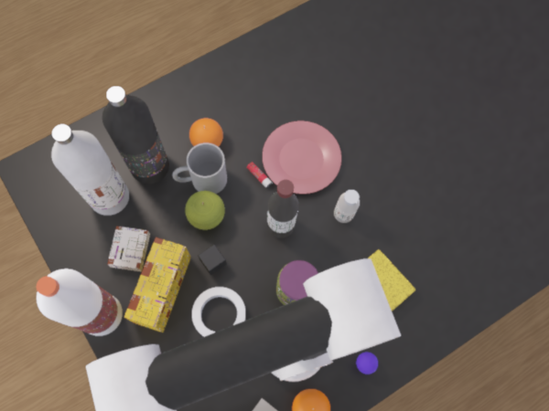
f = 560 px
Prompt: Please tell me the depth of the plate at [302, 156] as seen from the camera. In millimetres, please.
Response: 1272 millimeters

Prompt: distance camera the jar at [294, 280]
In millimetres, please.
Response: 1069 millimeters

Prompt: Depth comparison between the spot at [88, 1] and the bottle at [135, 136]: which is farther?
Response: The spot at [88, 1]

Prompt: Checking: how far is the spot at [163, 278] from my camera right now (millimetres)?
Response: 1084 millimeters

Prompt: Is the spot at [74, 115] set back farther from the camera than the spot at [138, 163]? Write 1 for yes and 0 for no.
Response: 1

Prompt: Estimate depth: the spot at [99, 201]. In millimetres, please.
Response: 1133 millimeters

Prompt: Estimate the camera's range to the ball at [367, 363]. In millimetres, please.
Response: 1087 millimeters

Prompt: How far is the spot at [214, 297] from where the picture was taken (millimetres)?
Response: 1159 millimeters

